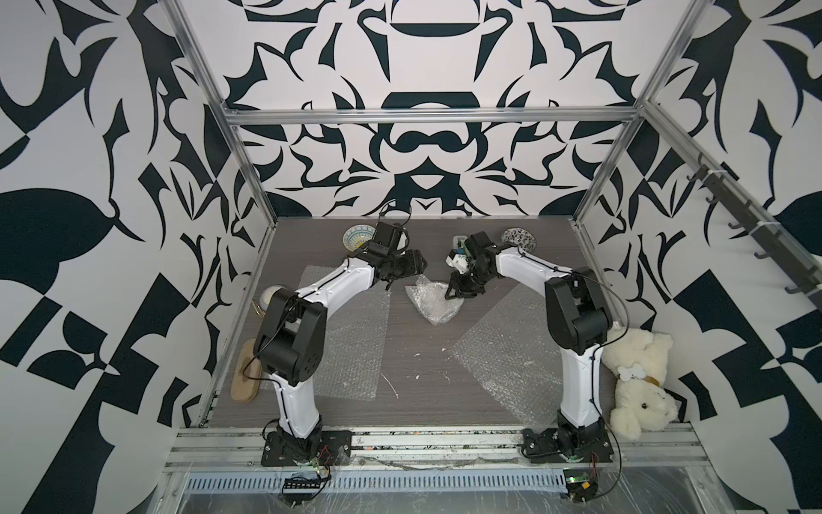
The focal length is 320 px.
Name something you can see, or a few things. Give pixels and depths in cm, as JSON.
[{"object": "yellow centre patterned bowl", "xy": [355, 236], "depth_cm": 113.3}, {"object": "black white speckled bowl", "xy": [521, 237], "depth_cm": 113.3}, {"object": "white teddy bear", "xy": [625, 352], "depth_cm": 83.1}]
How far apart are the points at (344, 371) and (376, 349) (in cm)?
10.1
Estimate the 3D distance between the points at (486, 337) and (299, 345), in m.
0.58
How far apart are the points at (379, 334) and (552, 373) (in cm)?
47.8
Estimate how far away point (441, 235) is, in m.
1.11
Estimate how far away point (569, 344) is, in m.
0.56
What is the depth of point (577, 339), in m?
0.56
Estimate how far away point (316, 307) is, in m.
0.51
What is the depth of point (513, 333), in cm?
93.3
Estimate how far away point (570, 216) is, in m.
1.27
